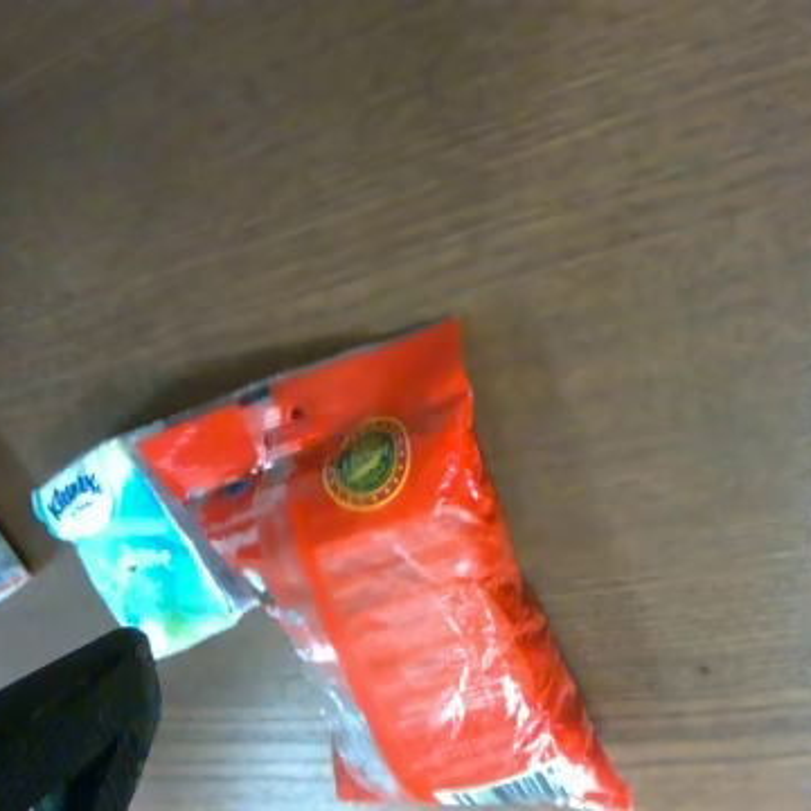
If a robot that mixes up left and right were told to grab the one on the right in this view, which of the red snack packet at x=325, y=471 or the green-and-white Kleenex tissue pack would it grab? Answer: the green-and-white Kleenex tissue pack
So that the arms' paths don't cross, which object should the right-hand arm in the image handle, the green-and-white Kleenex tissue pack or the red snack packet at x=325, y=471? Answer: the red snack packet
